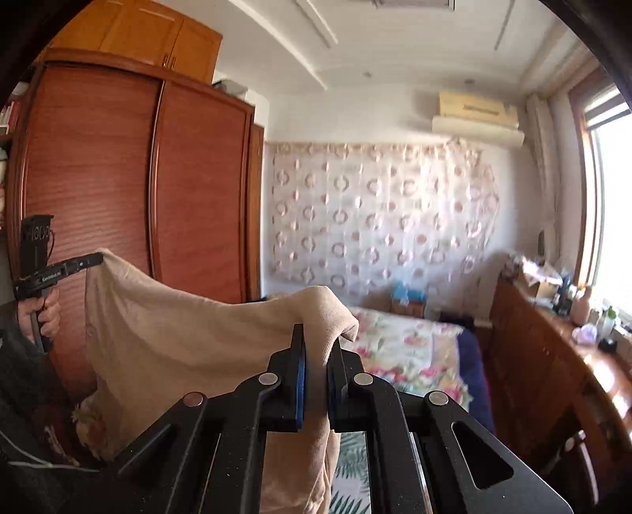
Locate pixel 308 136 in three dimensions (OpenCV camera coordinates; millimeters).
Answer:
(-50, -1325, 2183)

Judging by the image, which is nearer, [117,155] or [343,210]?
[117,155]

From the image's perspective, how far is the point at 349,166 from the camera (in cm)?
212.8

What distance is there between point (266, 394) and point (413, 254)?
2.262 metres

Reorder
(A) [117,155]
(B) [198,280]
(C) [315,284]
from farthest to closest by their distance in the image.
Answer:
(C) [315,284] > (B) [198,280] > (A) [117,155]

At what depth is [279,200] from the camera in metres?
2.454

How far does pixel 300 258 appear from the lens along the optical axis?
2532 mm

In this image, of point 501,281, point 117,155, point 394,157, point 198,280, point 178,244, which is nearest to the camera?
point 117,155

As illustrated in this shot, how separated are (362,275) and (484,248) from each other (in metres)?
1.223

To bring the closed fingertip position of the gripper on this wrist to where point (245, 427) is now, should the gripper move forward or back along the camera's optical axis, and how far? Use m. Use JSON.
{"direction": "back", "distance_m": 0.077}

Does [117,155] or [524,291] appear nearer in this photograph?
[117,155]

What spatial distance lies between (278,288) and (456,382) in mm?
1375

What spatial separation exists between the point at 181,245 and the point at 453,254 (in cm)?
213.2

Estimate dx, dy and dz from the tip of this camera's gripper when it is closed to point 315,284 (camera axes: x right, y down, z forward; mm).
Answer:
(16, 114, 2400)

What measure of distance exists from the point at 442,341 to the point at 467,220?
4.091 ft

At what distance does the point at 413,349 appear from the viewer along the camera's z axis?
1.131 metres

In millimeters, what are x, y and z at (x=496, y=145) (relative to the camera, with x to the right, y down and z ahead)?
(1669, -1135, 1557)

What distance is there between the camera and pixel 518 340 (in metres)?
1.141

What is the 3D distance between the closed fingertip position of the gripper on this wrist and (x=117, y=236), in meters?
1.128

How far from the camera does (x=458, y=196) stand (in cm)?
183.8

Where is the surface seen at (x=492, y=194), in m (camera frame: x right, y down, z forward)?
(1.607, -0.679, 1.706)

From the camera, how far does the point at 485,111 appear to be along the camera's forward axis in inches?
55.48

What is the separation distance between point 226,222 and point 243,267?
0.393m

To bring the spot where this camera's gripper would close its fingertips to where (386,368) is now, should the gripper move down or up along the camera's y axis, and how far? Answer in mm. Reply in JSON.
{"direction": "down", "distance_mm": 398}

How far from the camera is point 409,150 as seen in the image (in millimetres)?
1897

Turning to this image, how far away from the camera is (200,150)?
1171 millimetres
